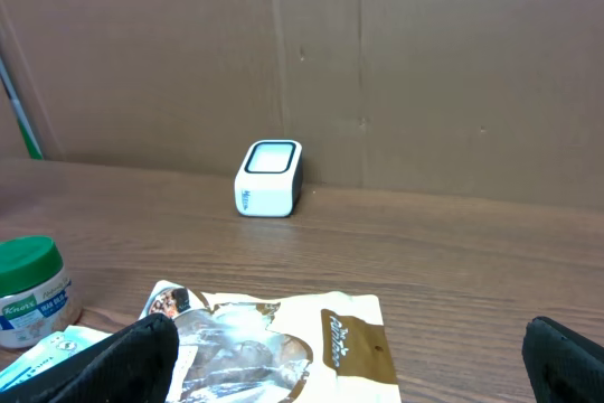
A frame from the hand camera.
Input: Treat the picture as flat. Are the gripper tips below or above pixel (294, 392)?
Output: In the picture, the gripper tips are above pixel (294, 392).
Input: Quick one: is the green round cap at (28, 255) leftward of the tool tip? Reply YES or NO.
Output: YES.
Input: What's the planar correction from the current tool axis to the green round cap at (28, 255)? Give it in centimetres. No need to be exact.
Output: It's 29 centimetres left and 11 centimetres down.
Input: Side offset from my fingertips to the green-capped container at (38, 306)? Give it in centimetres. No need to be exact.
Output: Looks like 28 centimetres left.
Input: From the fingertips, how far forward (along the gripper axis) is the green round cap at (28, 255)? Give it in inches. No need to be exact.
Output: Estimated 8 inches.
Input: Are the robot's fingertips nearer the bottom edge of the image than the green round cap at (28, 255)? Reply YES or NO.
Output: YES.
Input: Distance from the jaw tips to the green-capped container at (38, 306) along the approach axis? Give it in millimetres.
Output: Around 180 millimetres forward.
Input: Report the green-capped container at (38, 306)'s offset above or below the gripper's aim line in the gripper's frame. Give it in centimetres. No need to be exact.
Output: Move 15 centimetres down.
